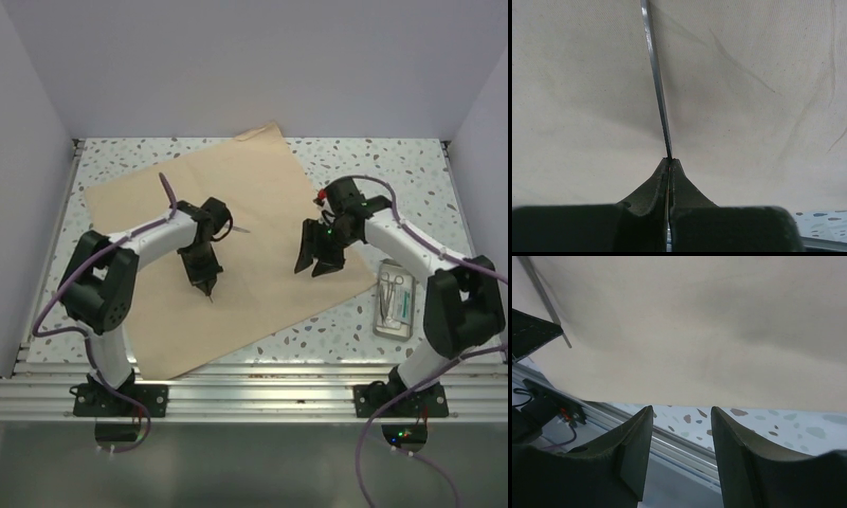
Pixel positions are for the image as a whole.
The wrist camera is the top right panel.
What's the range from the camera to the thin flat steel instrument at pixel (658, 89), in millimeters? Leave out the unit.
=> 124
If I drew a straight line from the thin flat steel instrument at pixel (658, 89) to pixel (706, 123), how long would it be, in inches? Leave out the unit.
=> 1.7
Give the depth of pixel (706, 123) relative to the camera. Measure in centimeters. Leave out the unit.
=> 14.7
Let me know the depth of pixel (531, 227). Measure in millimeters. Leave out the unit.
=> 31
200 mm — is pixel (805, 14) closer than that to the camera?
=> yes
